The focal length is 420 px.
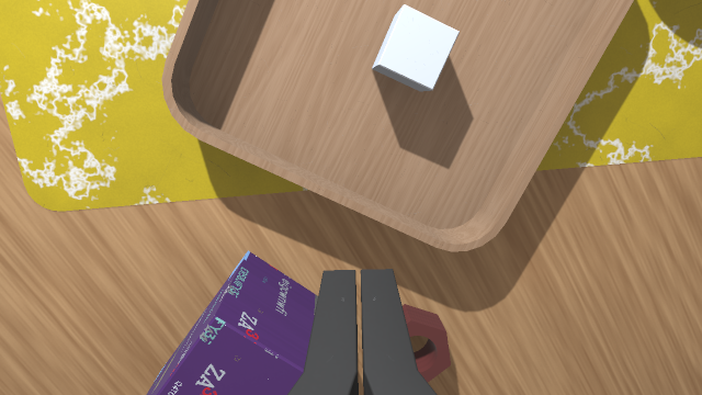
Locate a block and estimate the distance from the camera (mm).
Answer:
(415, 49), 163 mm

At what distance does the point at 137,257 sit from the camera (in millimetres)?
203

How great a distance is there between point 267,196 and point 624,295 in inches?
7.57

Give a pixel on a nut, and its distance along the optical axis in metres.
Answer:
(430,352), 0.214 metres

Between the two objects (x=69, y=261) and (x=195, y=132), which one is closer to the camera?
(x=195, y=132)

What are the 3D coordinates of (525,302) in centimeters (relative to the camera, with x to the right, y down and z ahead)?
(9.1, 5.5, 22.1)

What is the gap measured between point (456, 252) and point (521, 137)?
63 mm

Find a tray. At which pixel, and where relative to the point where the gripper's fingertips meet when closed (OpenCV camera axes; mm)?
(377, 126), offset (11, -54, 102)

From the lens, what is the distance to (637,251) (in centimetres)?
21.8

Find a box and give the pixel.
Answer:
(245, 337)

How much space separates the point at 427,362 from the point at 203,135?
15.0 centimetres

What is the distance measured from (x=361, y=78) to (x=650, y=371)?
225 millimetres

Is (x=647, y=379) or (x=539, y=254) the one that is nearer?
(x=539, y=254)

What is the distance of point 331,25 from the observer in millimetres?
182

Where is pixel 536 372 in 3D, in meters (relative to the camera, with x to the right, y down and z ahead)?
(0.101, 0.095, 0.231)

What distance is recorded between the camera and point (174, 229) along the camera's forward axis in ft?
0.661

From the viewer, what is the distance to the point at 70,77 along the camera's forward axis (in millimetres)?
183

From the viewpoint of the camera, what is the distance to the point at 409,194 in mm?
201

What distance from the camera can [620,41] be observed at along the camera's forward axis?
0.634 feet

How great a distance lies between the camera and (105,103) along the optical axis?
0.612 ft

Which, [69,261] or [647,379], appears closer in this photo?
[69,261]
